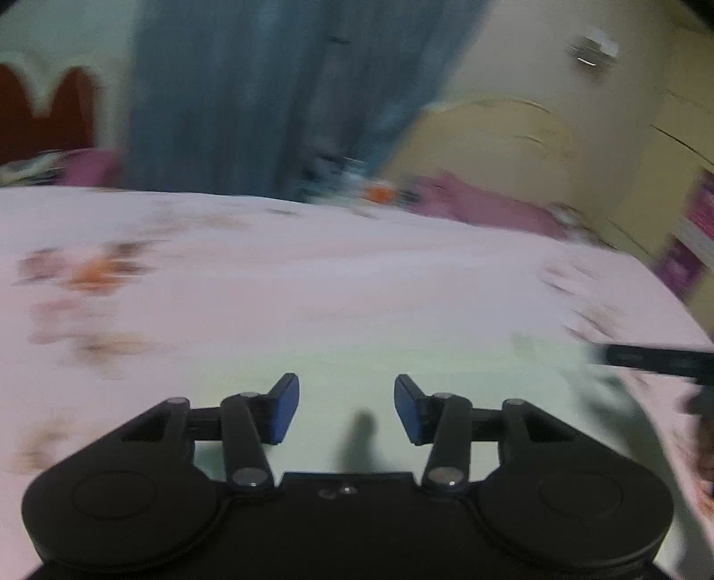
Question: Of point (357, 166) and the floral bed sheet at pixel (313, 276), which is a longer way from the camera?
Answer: point (357, 166)

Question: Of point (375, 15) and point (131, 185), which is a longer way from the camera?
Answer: point (131, 185)

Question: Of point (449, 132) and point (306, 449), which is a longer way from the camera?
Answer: point (449, 132)

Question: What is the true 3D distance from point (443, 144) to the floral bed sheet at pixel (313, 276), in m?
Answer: 1.44 m

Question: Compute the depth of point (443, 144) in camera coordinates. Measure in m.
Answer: 1.43 m

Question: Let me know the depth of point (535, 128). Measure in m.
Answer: 1.44 m

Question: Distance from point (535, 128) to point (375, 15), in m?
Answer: 1.05 m

